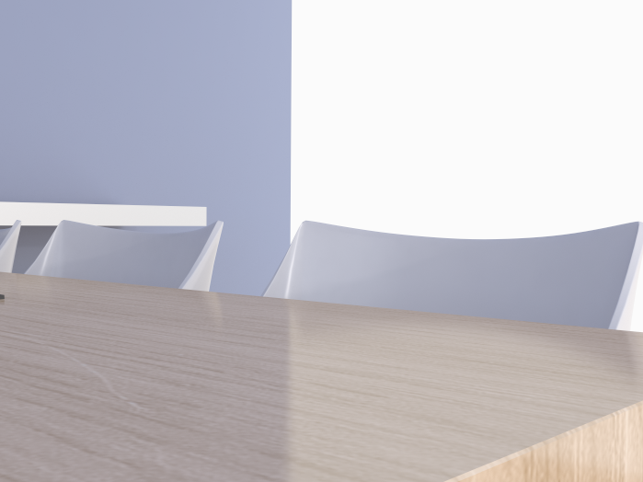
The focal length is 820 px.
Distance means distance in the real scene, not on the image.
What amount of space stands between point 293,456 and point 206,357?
185mm

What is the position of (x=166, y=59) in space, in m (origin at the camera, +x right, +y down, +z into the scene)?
(-0.58, -0.69, 3.05)

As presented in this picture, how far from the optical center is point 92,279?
1416 millimetres

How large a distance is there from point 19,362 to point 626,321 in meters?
0.54

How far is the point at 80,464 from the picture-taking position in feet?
0.77

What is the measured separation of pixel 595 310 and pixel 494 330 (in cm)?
31

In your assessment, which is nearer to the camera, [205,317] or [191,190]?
[205,317]

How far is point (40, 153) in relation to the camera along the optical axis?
8.74ft

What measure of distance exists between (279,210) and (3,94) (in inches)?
51.9

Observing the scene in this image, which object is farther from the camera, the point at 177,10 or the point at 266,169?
the point at 266,169

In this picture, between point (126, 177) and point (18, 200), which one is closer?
point (18, 200)

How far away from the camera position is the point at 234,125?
332 centimetres

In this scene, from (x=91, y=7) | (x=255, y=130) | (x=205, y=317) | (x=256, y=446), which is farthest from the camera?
(x=255, y=130)

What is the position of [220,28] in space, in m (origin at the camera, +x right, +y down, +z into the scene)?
(-0.41, -0.85, 3.25)

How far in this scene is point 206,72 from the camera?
3.20 meters

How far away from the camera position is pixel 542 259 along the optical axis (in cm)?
89

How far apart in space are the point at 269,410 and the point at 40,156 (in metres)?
2.55

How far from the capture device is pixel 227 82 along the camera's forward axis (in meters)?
3.29

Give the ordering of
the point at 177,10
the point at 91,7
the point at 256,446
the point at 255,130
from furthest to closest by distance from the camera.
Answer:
the point at 255,130 > the point at 177,10 > the point at 91,7 > the point at 256,446

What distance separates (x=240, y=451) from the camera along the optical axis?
0.82ft

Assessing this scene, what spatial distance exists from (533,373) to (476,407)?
0.08 metres

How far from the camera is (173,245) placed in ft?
4.34

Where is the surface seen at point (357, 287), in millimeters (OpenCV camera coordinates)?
(45, 58, 1028)
